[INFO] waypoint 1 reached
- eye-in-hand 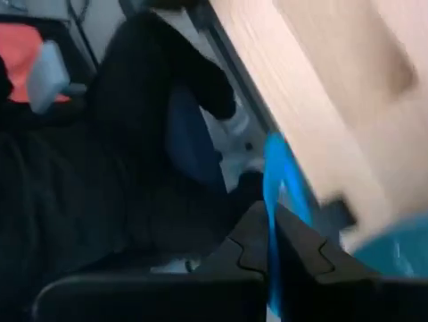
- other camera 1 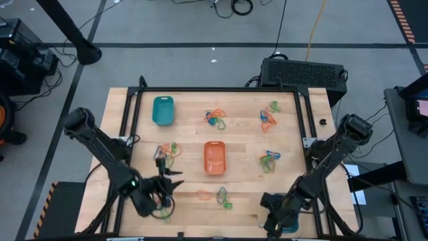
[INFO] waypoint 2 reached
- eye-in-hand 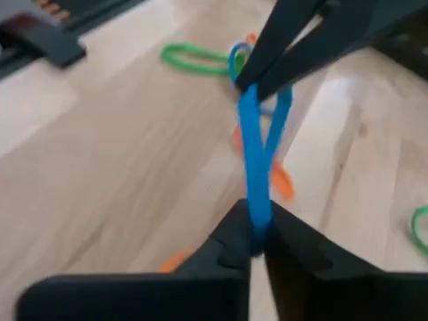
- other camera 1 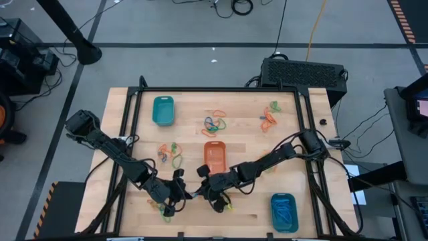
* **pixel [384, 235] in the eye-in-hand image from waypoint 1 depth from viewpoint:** 6.4 inches
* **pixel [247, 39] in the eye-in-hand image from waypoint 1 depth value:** 8.4 inches
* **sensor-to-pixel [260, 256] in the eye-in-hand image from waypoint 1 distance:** 2.6 inches
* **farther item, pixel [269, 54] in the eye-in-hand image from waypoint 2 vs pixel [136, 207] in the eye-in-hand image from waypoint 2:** pixel [136, 207] in the eye-in-hand image from waypoint 2
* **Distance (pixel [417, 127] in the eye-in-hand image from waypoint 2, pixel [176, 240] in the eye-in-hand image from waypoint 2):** 10.8 inches
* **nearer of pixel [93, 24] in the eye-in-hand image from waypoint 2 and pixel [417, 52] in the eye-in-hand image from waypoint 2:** pixel [93, 24] in the eye-in-hand image from waypoint 2
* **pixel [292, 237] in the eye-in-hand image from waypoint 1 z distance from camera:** 3.0 inches
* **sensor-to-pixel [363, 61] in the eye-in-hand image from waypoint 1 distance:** 6.2 inches
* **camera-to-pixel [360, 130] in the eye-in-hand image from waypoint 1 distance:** 6.6 inches
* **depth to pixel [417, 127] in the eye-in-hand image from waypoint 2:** 11.4 inches
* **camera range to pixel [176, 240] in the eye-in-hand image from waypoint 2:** 6.5 inches
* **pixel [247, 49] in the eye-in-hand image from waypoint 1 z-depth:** 8.5 inches
